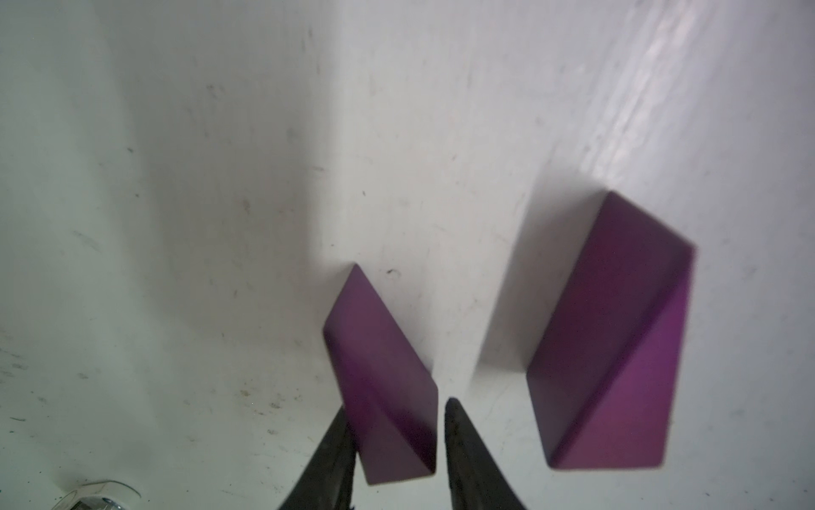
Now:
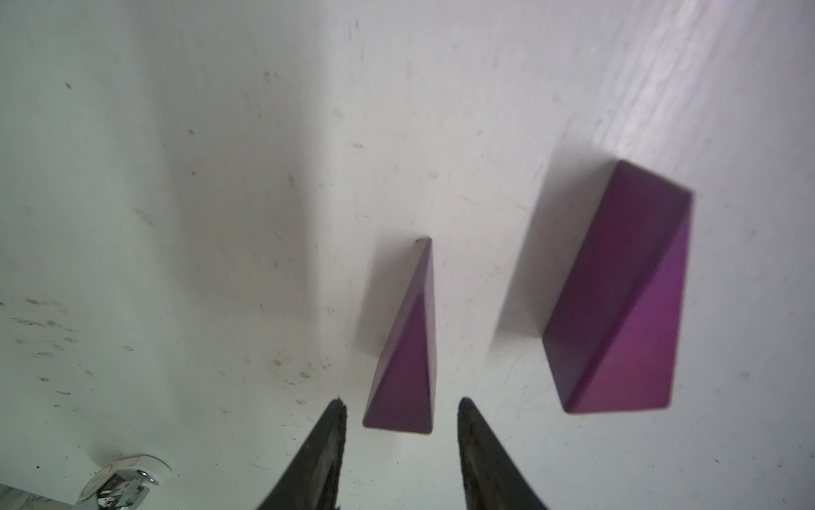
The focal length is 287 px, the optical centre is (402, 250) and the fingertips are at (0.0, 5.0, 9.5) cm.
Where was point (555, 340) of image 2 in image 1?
[539, 379]
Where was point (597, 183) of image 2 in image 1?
[585, 215]
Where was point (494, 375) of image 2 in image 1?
[476, 408]
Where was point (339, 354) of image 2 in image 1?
[310, 386]
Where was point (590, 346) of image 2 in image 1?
[577, 400]
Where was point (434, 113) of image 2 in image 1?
[402, 135]
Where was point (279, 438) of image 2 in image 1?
[252, 466]
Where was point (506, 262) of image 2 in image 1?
[486, 295]
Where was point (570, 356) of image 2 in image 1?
[555, 404]
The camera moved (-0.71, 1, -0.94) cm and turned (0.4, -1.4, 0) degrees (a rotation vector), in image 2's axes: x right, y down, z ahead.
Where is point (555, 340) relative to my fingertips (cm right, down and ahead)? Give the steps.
Same point in image 1: (539, 379)
Lens distortion: small
With the camera's turn undone = (539, 379) rotated by (-0.4, 1.4, 0) degrees = (548, 383)
Disparity in y = 383 - 340 = 43 px
Pixels from centre = 383 - 250 = 133 px
Depth = (focal length * move down - pixels from centre * move ahead) / disparity = (287 * 1 - 133 * (-0.94)) / 43 = (287 - (-125.02)) / 43 = 412.02 / 43 = 9.6 cm
Right of the camera: about 5.1 cm
Down from the camera: about 2.8 cm
Offset = (right, down, depth) - fingertips = (5.1, 2.8, 9.6) - (0.0, 5.0, 9.5) = (5.1, -2.2, 0.1) cm
Between the fingers? no
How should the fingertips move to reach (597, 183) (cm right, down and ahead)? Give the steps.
Same point in image 1: (585, 215)
Lens distortion: small
With the camera's turn undone = (585, 215) rotated by (-0.4, 1.4, 0) degrees = (595, 216)
Disparity in y = 216 - 183 = 33 px
Pixels from centre = 216 - 250 = -34 px
Depth = (focal length * move down - pixels from centre * move ahead) / disparity = (287 * 1 - (-34) * (-0.94)) / 33 = (287 - 31.96) / 33 = 255.04 / 33 = 7.7 cm
Right of the camera = (x - centre x) * depth / focal length = (597 - 402) * 7.7 / 287 = 5.2 cm
Down from the camera = (y - centre y) * depth / focal length = (183 - 250) * 7.7 / 287 = -1.8 cm
Offset = (right, down, depth) - fingertips = (5.2, -1.8, 7.7) - (0.0, 5.0, 9.5) = (5.2, -6.8, -1.8) cm
Between the fingers? no
